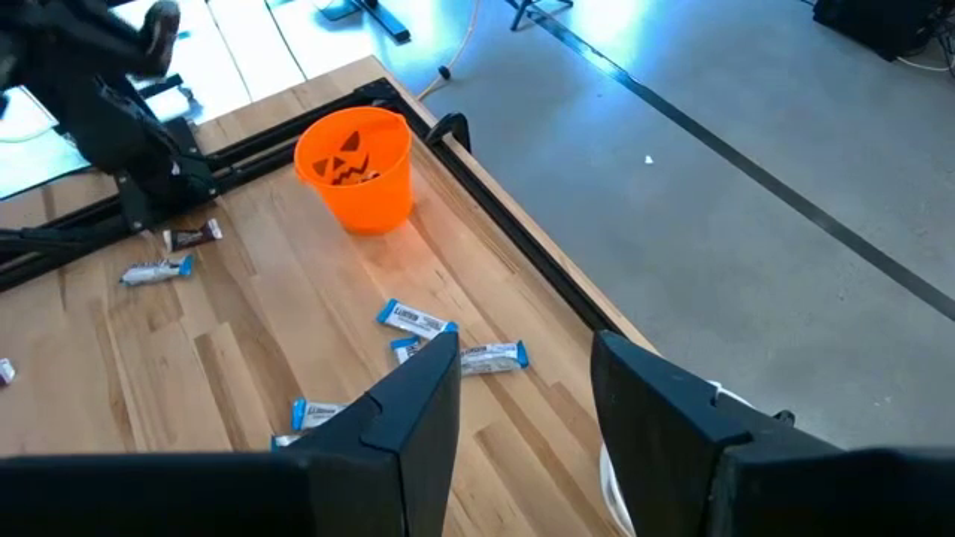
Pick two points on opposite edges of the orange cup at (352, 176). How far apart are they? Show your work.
Actual span ≈ 16.8 cm
Edge pixels: (351, 108), (354, 231)
Span in the image = √((354 − 351)² + (231 − 108)²) = 123 px
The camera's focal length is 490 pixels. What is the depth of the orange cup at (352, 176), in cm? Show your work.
Distance = focal length × actual span / span in the image = 490 × 16.8 / 123 = 66.9 cm
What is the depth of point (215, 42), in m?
2.52
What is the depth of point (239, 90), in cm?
229.8
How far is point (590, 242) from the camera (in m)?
1.72
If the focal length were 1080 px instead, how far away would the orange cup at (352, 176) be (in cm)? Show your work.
Distance = focal length × actual span / span in the image = 1080 × 16.8 / 123 = 147.5 cm
